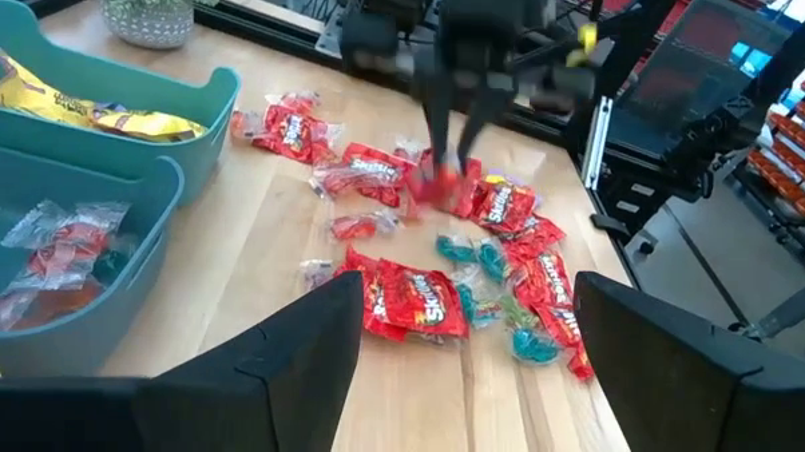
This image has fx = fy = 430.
1. According to the camera on the gripper, do we move up or down to point at the red candy located at (423, 300)? Answer in JSON.
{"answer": "down"}
2. The distance from the gripper fingertips to the dark teal bin located at (67, 347) is what, in metres? Round it. Answer in JSON.
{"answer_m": 0.20}
3. Advance the TCP 0.4 m along its approach direction: would it remain short of the red candy located at (423, 300)? Answer in JSON.
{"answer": false}
4. What side-to-side motion aligns the claw with the red candy located at (423, 300), in metres? Round it. Answer in JSON. Count right as positive.
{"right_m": -0.02}
